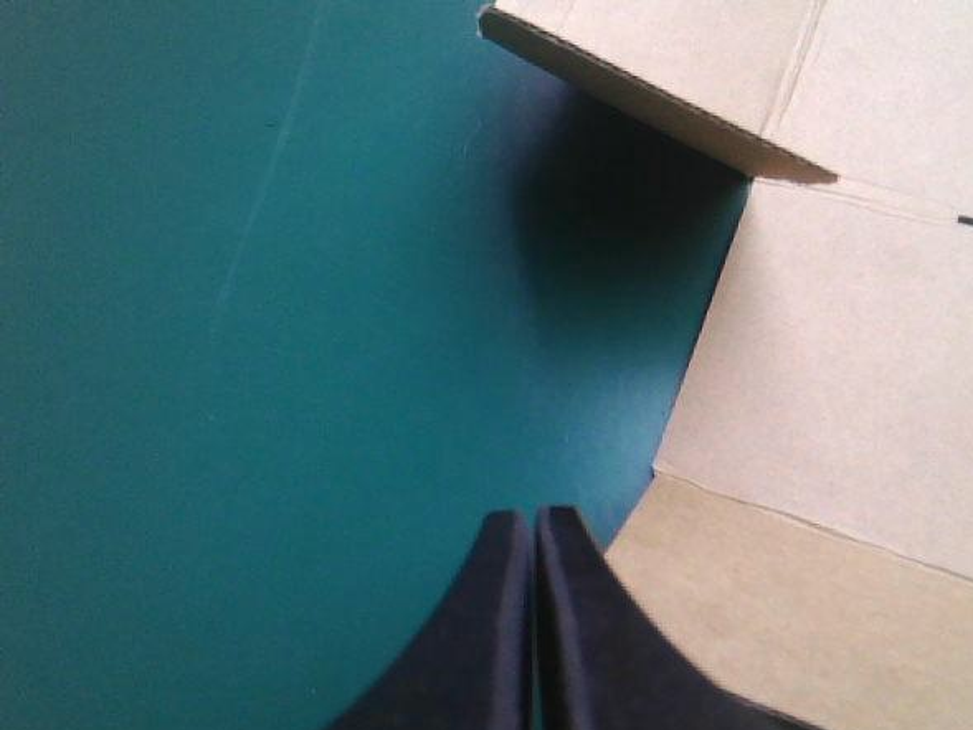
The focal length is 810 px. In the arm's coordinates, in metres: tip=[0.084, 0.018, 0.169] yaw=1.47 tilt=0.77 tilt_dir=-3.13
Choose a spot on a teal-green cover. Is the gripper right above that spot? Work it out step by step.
Teal-green cover: at (248, 332)
Spot straight below the gripper: (572, 625)
Error right in the image ~ -0.099 m
Error up in the image ~ 0.091 m
Image right, in the arm's axes = (cos(yaw), sin(yaw)) = (cos(1.47), sin(1.47)) = (0.101, 0.995)
Image up, in the arm's axes = (-sin(yaw), cos(yaw)) = (-0.995, 0.101)
Move = error right * image right + error up * image up = -0.099 * (0.101, 0.995) + 0.091 * (-0.995, 0.101) = (-0.101, -0.089) m
Goal = tip + move = (0.084, 0.018) + (-0.101, -0.089) = (-0.017, -0.071) m
Distance to move = sqrt((-0.101)**2 + (-0.089)**2) = 0.135 m
Lined up (within 0.02 m)? 0.135 >= 0.02, so no
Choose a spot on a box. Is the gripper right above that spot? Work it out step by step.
Box: at (876, 379)
Spot straight below the gripper: (572, 625)
Error right in the image ~ 0.083 m
Error up in the image ~ 0.060 m
Image right, in the arm's axes = (cos(yaw), sin(yaw)) = (cos(1.47), sin(1.47)) = (0.101, 0.995)
Image up, in the arm's axes = (-sin(yaw), cos(yaw)) = (-0.995, 0.101)
Move = error right * image right + error up * image up = 0.083 * (0.101, 0.995) + 0.060 * (-0.995, 0.101) = (-0.051, 0.089) m
Goal = tip + move = (0.084, 0.018) + (-0.051, 0.089) = (0.033, 0.107) m
Distance to move = sqrt((-0.051)**2 + 0.089**2) = 0.103 m
Lined up (within 0.02 m)? 0.103 >= 0.02, so no
